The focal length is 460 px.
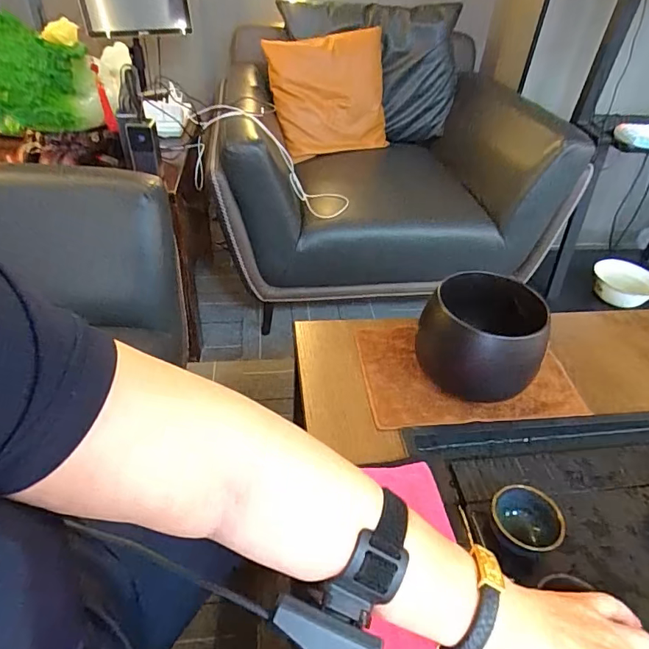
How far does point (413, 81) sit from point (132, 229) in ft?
4.046

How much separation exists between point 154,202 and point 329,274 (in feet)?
1.854

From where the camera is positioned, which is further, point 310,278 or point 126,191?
point 310,278

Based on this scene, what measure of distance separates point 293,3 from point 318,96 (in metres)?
0.333

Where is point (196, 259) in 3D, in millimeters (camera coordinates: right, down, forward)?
(-476, -243, 1720)

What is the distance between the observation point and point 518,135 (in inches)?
55.25

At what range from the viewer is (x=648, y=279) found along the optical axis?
1.523 m

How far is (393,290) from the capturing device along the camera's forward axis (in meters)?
1.345

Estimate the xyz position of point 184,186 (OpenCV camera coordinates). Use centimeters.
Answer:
(-49.6, -48.8, 163.4)

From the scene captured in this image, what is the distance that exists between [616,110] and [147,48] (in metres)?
1.465

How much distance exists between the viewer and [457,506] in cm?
48.7

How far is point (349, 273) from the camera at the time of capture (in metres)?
1.306

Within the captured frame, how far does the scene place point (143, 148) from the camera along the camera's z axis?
969 mm

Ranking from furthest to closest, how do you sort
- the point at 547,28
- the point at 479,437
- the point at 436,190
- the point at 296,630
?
the point at 547,28, the point at 436,190, the point at 479,437, the point at 296,630

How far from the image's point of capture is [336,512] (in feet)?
0.917

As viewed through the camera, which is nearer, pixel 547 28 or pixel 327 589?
pixel 327 589

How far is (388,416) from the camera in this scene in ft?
1.790

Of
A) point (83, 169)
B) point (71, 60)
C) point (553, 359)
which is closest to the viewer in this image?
point (553, 359)

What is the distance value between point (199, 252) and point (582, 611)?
5.271 ft

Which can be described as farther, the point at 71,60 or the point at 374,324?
the point at 71,60

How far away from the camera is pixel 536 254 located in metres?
1.344

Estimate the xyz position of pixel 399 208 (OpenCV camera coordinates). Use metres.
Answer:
(0.248, -0.381, 1.519)

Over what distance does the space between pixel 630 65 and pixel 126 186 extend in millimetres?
1495
